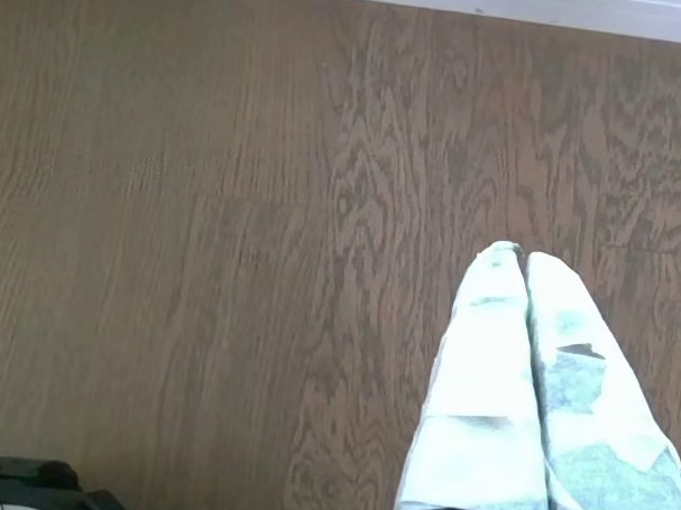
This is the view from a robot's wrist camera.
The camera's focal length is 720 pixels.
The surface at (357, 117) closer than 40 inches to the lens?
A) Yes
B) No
A
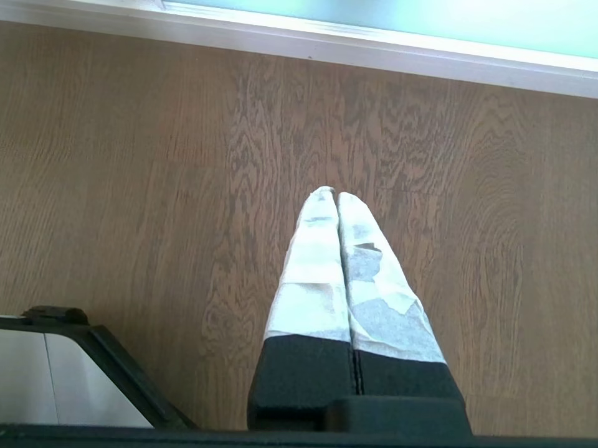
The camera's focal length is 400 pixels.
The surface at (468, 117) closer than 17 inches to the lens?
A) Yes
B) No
B
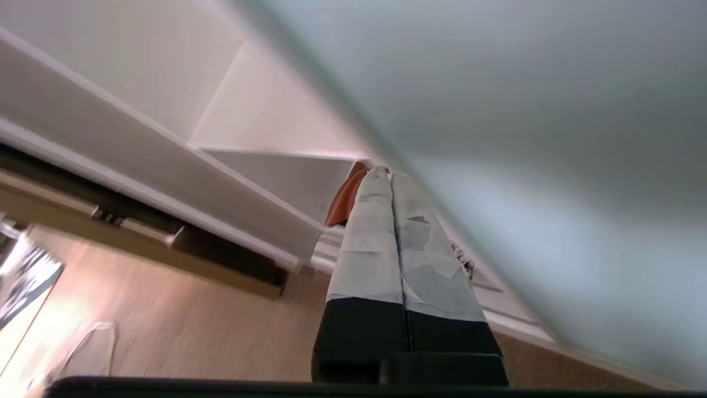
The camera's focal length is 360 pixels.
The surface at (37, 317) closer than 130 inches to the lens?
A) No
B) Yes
B
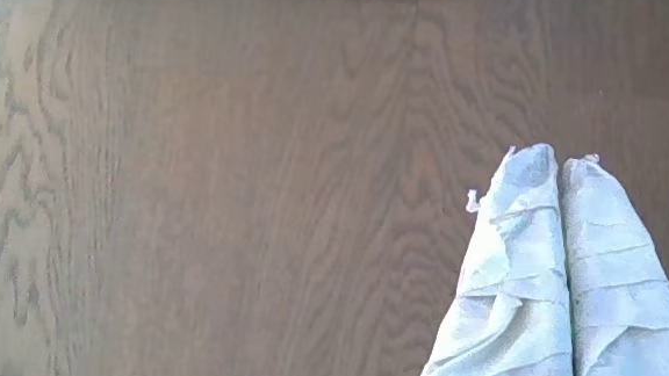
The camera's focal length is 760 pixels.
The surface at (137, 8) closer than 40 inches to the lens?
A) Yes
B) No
A
